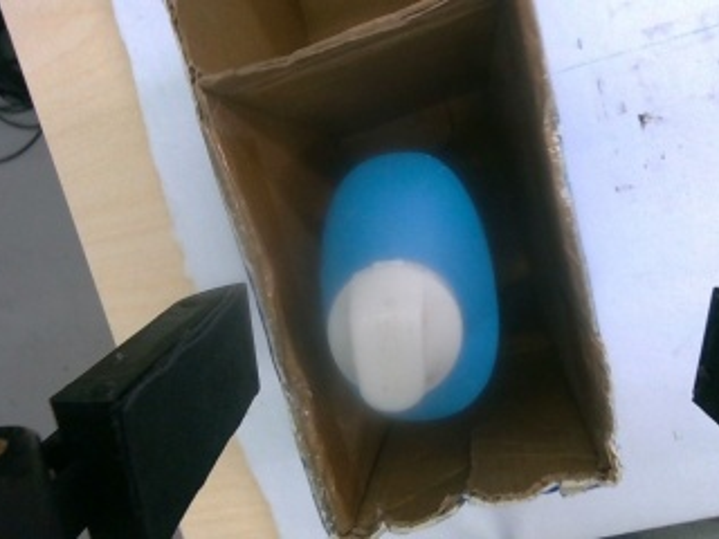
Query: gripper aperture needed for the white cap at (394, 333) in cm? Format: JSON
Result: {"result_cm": 3.1}
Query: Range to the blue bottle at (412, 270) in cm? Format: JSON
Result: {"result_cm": 11.7}
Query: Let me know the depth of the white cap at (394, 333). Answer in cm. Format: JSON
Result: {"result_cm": 10.7}
